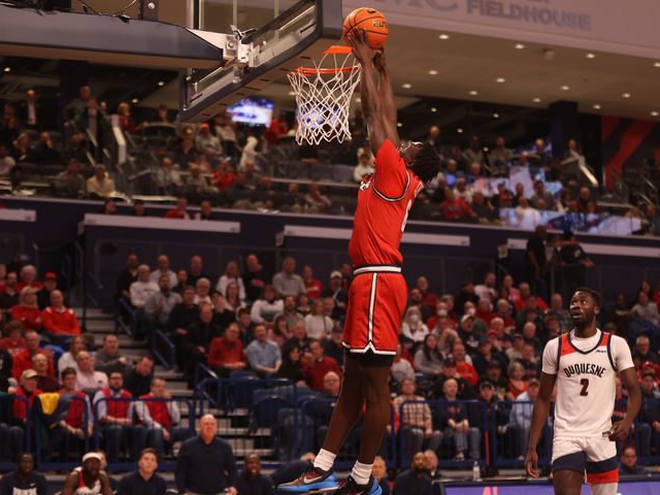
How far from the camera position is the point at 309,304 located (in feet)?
67.4

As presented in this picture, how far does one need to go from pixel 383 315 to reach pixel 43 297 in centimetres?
1212

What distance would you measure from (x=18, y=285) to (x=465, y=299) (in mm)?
8313

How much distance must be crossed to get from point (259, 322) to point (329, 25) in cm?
1109

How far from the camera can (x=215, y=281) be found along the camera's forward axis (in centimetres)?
2160

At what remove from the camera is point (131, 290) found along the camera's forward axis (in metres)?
19.7

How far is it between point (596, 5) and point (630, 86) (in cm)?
423

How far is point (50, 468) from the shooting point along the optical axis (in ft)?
48.5

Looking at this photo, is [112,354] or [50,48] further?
[112,354]

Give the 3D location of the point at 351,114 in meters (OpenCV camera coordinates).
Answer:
(0.49, -3.09, 27.40)

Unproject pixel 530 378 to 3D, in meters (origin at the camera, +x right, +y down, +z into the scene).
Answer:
(3.19, 2.09, 18.65)

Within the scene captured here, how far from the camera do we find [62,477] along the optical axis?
14898mm

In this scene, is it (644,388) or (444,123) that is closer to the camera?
(644,388)

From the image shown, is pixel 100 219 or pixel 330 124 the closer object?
pixel 330 124

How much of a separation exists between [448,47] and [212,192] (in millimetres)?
7459

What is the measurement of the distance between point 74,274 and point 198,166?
3268 mm

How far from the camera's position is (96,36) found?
9132 millimetres

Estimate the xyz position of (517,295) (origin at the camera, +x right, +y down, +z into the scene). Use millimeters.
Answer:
(3752, 962, 23510)

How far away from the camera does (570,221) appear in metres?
26.8

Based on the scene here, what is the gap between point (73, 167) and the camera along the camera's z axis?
22562mm

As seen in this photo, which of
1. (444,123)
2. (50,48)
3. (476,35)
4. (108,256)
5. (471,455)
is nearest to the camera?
(50,48)

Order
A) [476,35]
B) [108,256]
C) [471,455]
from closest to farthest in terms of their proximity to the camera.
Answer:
[471,455] < [108,256] < [476,35]

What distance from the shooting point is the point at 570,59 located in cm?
2838
